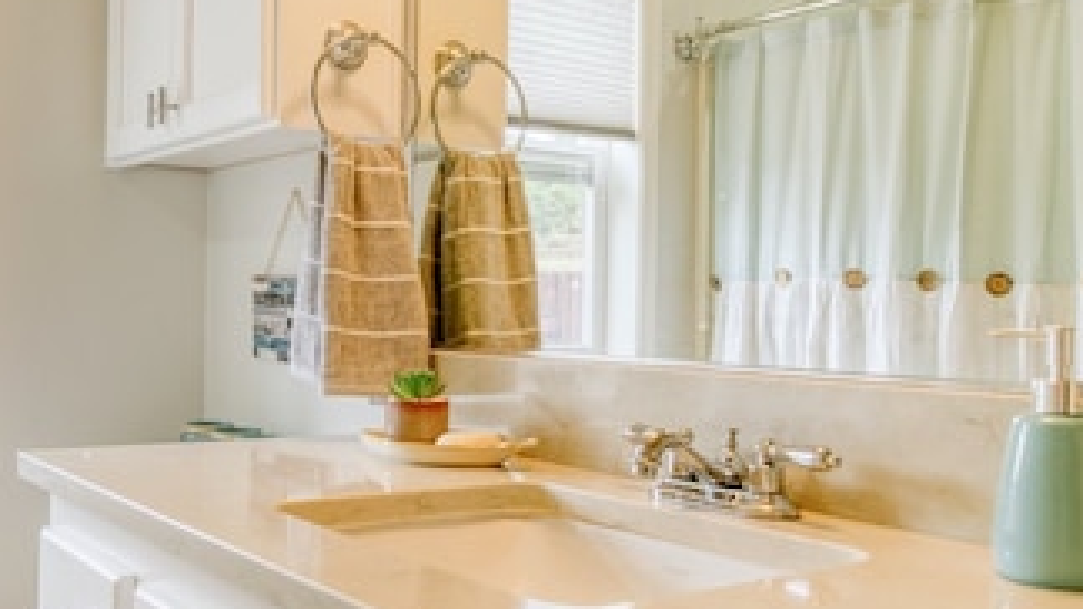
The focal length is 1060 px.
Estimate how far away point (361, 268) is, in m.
1.547
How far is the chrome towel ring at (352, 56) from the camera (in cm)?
160.6
